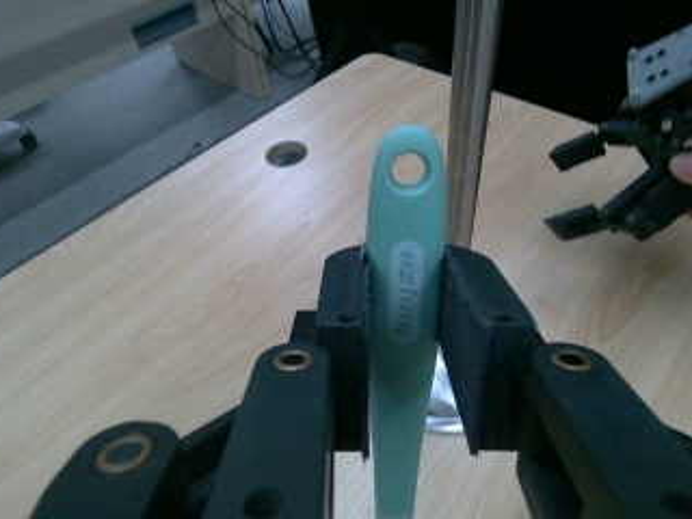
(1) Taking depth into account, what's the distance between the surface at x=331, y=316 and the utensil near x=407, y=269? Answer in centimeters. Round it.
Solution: 3 cm
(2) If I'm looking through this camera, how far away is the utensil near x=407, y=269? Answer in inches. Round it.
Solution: 4 in
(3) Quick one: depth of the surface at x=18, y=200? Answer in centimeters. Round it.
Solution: 153 cm
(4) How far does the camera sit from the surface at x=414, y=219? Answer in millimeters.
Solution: 99 mm
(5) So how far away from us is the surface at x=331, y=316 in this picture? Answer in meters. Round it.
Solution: 0.08 m
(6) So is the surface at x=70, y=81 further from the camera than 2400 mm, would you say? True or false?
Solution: False
